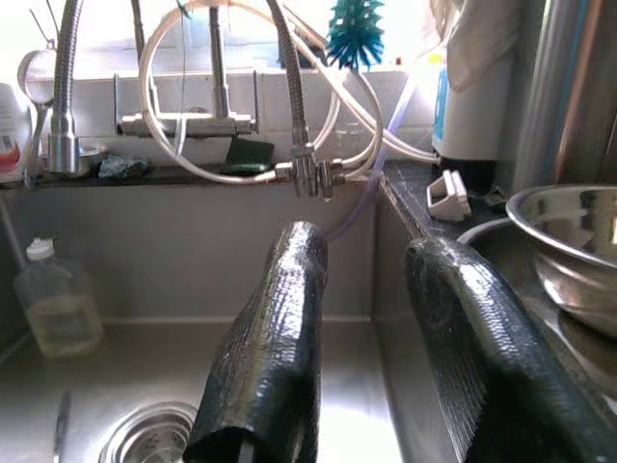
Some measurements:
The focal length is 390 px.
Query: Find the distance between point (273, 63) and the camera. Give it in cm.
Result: Its depth is about 55.8 cm.
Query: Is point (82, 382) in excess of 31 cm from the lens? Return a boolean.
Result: true
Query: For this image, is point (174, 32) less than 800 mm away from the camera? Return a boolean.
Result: true
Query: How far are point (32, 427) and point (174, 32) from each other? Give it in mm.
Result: Approximately 510 mm.
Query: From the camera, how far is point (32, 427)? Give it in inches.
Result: Estimated at 16.4 in.
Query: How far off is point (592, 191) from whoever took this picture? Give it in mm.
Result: Around 233 mm.
